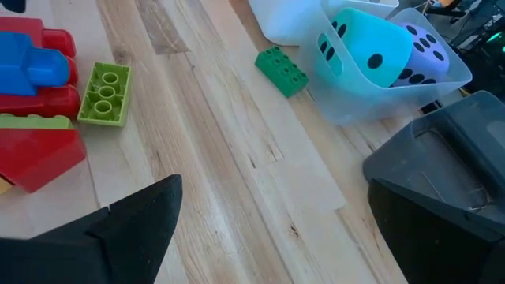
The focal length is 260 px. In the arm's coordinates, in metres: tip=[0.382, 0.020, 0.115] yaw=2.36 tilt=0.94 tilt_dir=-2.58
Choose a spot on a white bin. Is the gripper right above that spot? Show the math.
White bin: pixel (351, 101)
Spot straight below the gripper: (221, 241)
Gap right in the picture ≈ 0.129 m
Gap up in the picture ≈ 0.147 m
Picture right, in the arm's axes = (cos(yaw), sin(yaw)) = (cos(2.36), sin(2.36)) = (-0.710, 0.704)
Picture up, in the arm's axes = (-sin(yaw), cos(yaw)) = (-0.704, -0.710)
Move = gap right × picture right + gap up × picture up = 0.129 × (-0.710, 0.704) + 0.147 × (-0.704, -0.710) = (-0.195, -0.014) m
Goal = tip + move = (0.382, 0.020) + (-0.195, -0.014) = (0.187, 0.006) m
Length of the move = √((-0.195)² + (-0.014)²) = 0.196 m
Lined up (within 0.02 m)? 0.196 ≥ 0.02, so no
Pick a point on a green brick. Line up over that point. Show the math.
Green brick: pixel (106, 99)
Spot straight below the gripper: (221, 241)
Gap right in the picture ≈ -0.113 m
Gap up in the picture ≈ 0.106 m
Picture right, in the arm's axes = (cos(yaw), sin(yaw)) = (cos(2.36), sin(2.36)) = (-0.710, 0.704)
Picture up, in the arm's axes = (-sin(yaw), cos(yaw)) = (-0.704, -0.710)
Move = gap right × picture right + gap up × picture up = -0.113 × (-0.710, 0.704) + 0.106 × (-0.704, -0.710) = (0.006, -0.155) m
Goal = tip + move = (0.382, 0.020) + (0.006, -0.155) = (0.388, -0.135) m
Length of the move = √(0.006² + (-0.155)²) = 0.155 m
Lined up before the move (within 0.02 m)? 0.155 ≥ 0.02, so no
